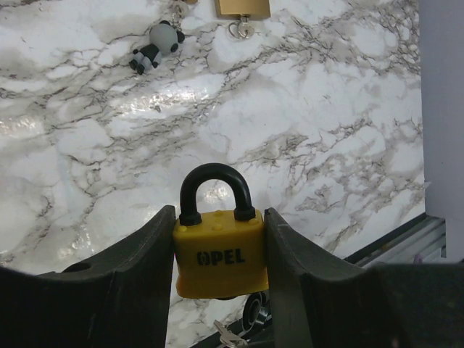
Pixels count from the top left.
Distance of the yellow padlock seen at 218,244 from the lens? Round it. Tell me briefly. Answer: The yellow padlock seen at 218,244 is at a depth of 0.13 metres.
The yellow padlock seen at 218,244: how wide? Round it. Tell me briefly. Answer: To fit around the yellow padlock seen at 218,244, the fingers should spread 0.04 metres.
Give an estimate of the overall length of the yellow padlock seen at 218,244. Round it. Tell me briefly. Answer: The object referred to as the yellow padlock seen at 218,244 is roughly 0.06 metres long.
